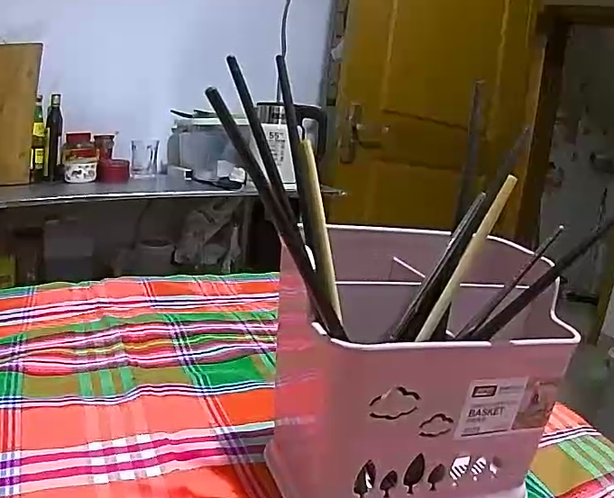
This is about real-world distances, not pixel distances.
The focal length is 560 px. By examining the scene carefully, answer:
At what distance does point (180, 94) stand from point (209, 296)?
126.6 cm

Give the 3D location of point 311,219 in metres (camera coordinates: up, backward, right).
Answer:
(0.014, -0.254, 0.002)

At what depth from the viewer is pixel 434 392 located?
238 millimetres

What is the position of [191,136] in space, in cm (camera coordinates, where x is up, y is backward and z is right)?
(34.9, -162.5, -33.7)

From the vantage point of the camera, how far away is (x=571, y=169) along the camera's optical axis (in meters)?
3.537

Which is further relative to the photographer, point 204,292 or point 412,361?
point 204,292

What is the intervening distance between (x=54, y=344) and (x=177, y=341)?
0.104 meters

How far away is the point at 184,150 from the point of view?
1.644 metres

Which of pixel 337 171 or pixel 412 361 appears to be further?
pixel 337 171

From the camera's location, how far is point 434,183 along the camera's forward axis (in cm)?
185.6

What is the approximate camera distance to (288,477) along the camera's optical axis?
0.278 m

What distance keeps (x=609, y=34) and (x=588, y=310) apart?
1865 millimetres

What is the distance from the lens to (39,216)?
58.01 inches

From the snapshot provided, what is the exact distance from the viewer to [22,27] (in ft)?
4.676

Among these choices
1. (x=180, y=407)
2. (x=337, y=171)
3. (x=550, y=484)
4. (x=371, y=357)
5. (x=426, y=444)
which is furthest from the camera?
(x=337, y=171)

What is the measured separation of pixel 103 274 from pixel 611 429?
4.725 feet

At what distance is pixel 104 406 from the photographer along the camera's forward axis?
344 millimetres

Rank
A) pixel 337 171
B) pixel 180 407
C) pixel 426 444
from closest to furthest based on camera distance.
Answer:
pixel 426 444, pixel 180 407, pixel 337 171

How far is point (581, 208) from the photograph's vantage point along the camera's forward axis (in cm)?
368.2

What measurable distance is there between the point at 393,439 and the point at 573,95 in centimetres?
374.8

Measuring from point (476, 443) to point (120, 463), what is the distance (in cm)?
19.8

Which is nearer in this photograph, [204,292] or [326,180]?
[204,292]

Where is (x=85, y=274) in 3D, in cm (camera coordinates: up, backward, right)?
(-4.8, -155.6, -65.0)
